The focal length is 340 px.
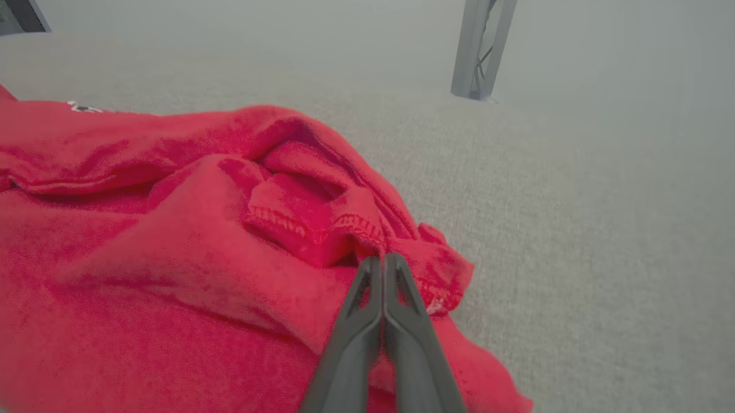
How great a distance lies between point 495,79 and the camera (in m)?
0.590

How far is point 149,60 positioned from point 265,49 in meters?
0.365

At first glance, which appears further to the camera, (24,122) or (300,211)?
(24,122)

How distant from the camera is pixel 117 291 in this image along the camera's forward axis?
128 mm

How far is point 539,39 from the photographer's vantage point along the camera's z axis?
1.728 feet

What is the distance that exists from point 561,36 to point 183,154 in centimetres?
56.6

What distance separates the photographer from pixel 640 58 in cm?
48.4

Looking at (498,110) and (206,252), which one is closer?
(206,252)

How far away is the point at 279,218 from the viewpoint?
0.118m

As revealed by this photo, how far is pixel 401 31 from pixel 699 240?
529 millimetres

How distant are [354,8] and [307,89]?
35.8 cm

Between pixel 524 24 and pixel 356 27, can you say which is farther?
pixel 356 27

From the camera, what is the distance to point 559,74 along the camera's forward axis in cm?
54.3

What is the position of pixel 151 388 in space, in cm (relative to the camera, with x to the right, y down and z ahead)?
(-7.3, 6.1, 11.0)

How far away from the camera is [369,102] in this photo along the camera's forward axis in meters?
0.298

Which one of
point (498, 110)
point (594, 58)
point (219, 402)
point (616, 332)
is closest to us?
point (219, 402)

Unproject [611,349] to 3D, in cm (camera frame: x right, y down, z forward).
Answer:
(10.0, 5.9, 12.9)

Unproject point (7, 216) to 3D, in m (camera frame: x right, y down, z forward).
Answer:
(-0.155, 0.004, 0.144)

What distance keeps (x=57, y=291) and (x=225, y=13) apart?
27.47 inches

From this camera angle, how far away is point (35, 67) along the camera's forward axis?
347 mm

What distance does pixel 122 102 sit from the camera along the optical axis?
0.280m

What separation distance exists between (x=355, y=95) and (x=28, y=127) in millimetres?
221

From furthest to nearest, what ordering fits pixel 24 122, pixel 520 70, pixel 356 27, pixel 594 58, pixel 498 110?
pixel 356 27 > pixel 520 70 > pixel 594 58 > pixel 498 110 > pixel 24 122
